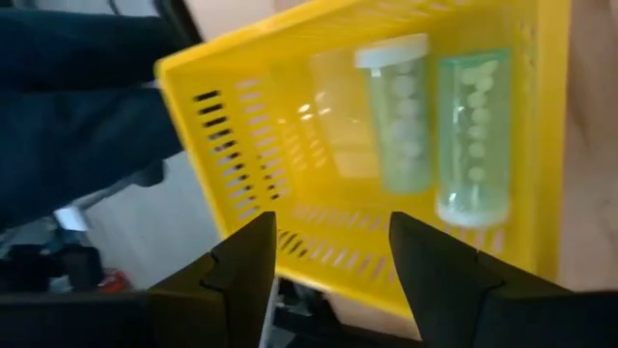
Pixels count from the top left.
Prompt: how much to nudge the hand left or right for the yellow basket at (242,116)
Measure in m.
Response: Close to 0.047m to the left.

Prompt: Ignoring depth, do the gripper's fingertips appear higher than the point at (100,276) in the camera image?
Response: Yes.

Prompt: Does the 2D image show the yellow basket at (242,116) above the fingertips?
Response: Yes.

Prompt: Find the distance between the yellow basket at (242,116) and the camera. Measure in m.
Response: Somewhere near 0.177m.

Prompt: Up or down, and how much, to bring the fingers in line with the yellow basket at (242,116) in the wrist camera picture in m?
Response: Around 0.024m up, I think.

